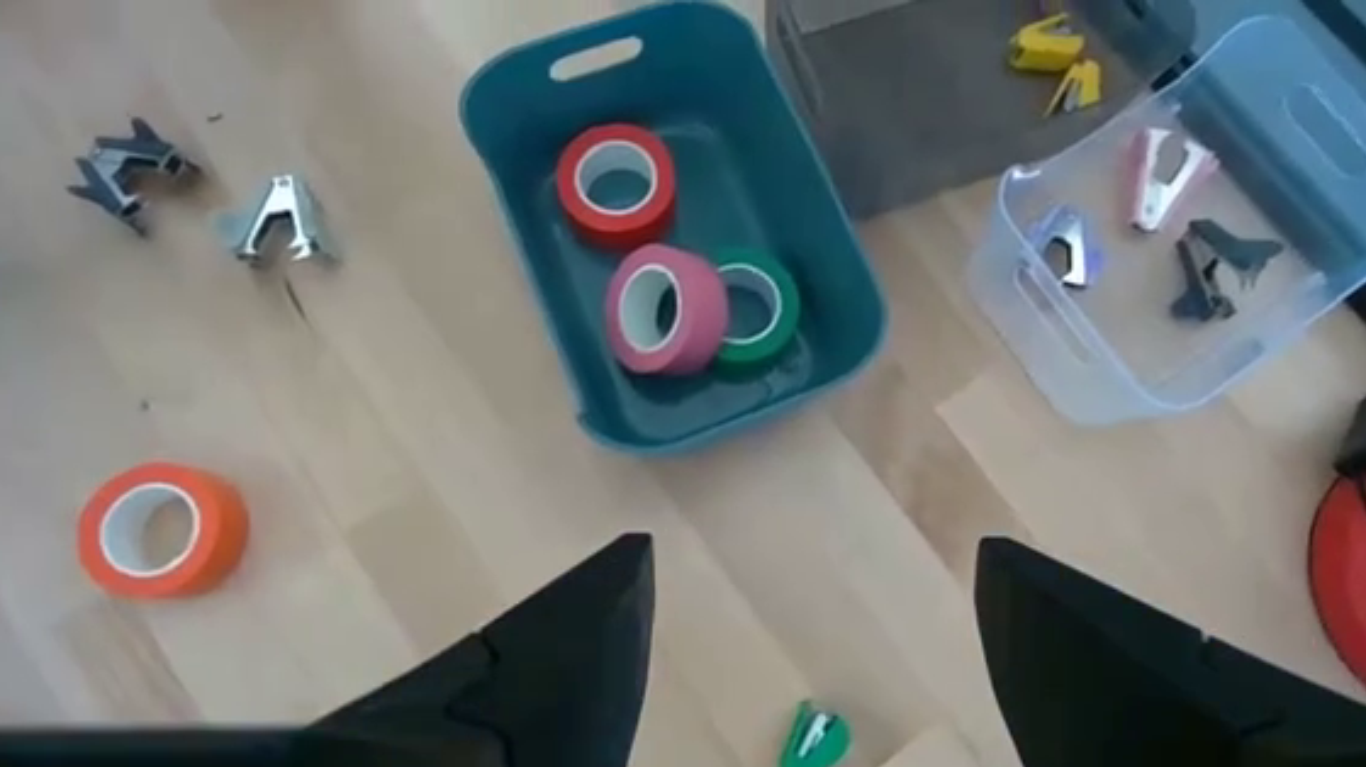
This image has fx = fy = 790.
Operator: How far off is the green roll seen at [748, 269] from whoever took this picture?
Robot: 40.5 centimetres
Operator: Judging by the image, how wide do you think the red roll seen at [614, 147] is?
Robot: 6.0 centimetres
